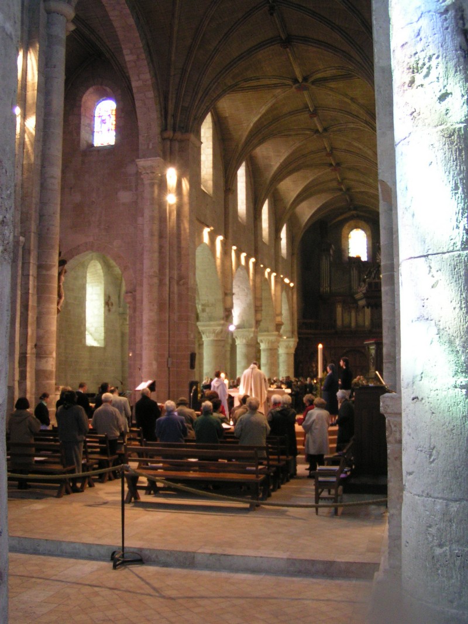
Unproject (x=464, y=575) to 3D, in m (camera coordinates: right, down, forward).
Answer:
(0.89, 1.02, 2.53)

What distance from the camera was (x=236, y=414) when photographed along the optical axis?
11.3m

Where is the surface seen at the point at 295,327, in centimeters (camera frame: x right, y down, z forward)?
(357, 89, 3847)

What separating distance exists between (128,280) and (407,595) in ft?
57.7

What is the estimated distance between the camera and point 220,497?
6215mm

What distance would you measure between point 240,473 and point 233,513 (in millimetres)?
639

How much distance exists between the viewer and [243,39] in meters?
20.3

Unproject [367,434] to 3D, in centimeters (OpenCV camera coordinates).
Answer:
(178, 164, 880)

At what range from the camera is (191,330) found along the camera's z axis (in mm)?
19047

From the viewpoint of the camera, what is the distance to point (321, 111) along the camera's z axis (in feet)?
88.1

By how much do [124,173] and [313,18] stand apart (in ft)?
24.1

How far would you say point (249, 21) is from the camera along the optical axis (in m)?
19.8

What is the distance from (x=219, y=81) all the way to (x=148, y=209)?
5.04 meters

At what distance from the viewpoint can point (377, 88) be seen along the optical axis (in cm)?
498

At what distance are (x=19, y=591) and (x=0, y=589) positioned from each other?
3031 mm

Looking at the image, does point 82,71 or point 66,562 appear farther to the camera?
point 82,71

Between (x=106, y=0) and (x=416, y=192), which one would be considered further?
(x=106, y=0)

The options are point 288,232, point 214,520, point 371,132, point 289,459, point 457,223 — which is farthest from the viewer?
point 288,232

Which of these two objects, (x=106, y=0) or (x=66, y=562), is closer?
(x=66, y=562)

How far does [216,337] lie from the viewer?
24.7 m

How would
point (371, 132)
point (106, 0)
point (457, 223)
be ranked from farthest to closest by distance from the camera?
point (371, 132) → point (106, 0) → point (457, 223)

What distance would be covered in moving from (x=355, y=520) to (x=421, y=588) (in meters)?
4.74

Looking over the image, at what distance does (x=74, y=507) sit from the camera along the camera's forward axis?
25.3 ft
